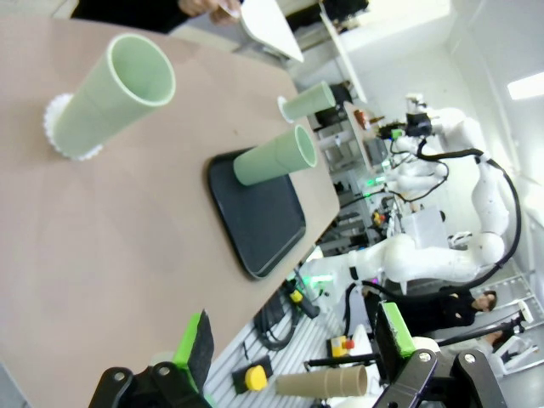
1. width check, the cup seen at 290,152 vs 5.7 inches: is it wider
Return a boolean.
false
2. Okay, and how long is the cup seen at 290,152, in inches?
7 inches
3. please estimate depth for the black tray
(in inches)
27 inches
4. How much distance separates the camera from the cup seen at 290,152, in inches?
22 inches
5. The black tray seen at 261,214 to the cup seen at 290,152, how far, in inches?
7 inches
